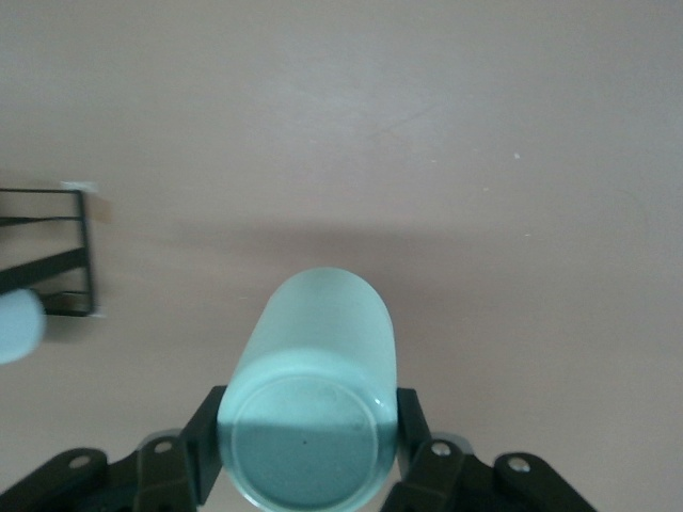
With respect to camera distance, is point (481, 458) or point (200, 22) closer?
point (200, 22)

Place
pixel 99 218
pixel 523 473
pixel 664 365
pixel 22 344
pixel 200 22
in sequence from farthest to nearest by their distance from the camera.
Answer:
pixel 664 365, pixel 99 218, pixel 200 22, pixel 22 344, pixel 523 473

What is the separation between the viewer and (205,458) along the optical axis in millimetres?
124

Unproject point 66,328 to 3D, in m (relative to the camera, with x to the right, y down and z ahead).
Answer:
(-0.304, 0.077, 0.448)

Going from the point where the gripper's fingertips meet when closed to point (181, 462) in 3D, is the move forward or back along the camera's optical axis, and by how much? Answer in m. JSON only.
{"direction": "back", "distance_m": 0.056}

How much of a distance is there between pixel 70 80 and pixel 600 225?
53.6cm

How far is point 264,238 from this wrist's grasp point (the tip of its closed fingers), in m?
0.279

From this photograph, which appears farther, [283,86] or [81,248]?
[81,248]

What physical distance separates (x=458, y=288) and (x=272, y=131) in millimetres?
245

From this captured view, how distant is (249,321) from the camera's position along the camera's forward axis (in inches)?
17.45

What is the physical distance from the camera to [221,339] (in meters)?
0.449

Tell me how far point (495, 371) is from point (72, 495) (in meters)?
0.430

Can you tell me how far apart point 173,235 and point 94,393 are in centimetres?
21.3

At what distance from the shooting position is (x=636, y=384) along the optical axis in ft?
1.485

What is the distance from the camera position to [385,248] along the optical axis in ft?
1.384

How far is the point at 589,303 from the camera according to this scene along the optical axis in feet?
1.417

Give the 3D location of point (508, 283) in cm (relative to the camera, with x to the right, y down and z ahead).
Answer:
(17.1, 2.7, 42.8)

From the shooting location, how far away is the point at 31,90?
39.2 cm

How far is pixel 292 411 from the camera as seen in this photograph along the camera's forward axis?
4.82 inches

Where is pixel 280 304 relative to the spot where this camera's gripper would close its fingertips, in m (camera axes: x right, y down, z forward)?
(-0.016, -0.040, 0.011)

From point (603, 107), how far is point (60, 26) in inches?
20.18

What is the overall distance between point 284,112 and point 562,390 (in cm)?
42.0

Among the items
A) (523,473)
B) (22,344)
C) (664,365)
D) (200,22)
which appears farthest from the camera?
(664,365)

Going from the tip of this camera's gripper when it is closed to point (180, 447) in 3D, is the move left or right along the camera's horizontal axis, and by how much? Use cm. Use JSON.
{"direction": "left", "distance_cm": 3.4}

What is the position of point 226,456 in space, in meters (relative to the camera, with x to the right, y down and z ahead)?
(-0.036, 0.061, 0.126)

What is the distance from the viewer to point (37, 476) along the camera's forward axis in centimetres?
10.1

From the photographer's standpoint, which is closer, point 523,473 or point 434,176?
point 523,473
